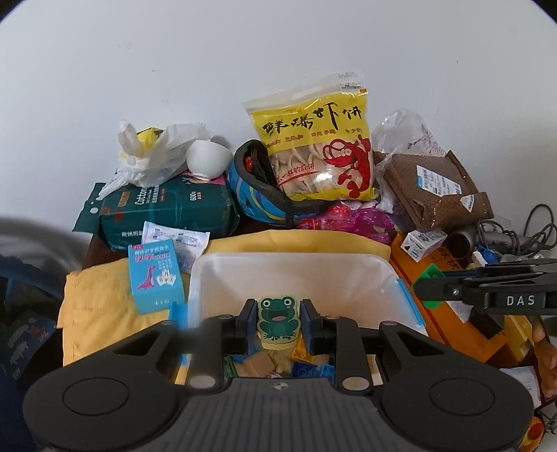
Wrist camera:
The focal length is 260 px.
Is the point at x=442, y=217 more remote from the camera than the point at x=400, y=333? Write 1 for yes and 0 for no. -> 1
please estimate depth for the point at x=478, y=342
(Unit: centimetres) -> 32.1
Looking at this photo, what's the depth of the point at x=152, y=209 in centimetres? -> 43.2
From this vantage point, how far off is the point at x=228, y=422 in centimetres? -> 4.6
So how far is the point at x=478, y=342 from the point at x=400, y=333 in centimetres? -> 39.8
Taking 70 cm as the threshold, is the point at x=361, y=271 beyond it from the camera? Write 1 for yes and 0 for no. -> 0
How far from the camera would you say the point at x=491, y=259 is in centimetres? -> 40.9
